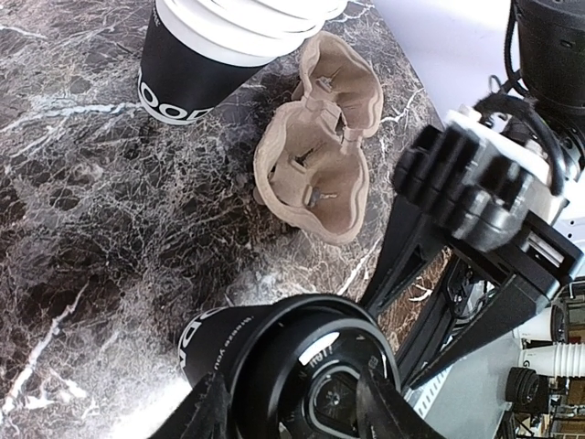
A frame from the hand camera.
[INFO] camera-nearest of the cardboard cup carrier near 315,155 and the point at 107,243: The point at 107,243.
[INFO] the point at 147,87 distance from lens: 7.0 inches.
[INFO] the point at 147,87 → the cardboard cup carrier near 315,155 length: 5.9 inches.
